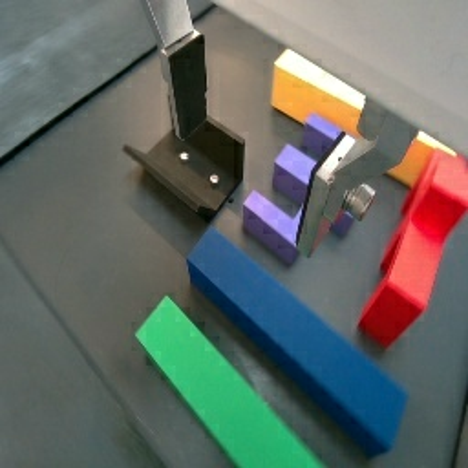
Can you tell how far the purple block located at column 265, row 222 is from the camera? 30.1 cm.
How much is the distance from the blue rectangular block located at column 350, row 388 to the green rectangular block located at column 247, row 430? 8.3 cm.
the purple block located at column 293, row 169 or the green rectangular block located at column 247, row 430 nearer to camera The green rectangular block.
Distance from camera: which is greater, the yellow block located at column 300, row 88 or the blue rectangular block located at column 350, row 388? The yellow block.
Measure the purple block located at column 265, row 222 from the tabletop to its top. 3.0 cm.
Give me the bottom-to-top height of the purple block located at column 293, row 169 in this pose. 3.0 cm.
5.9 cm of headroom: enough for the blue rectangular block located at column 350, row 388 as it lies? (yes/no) Yes.
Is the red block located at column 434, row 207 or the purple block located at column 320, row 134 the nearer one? The red block.
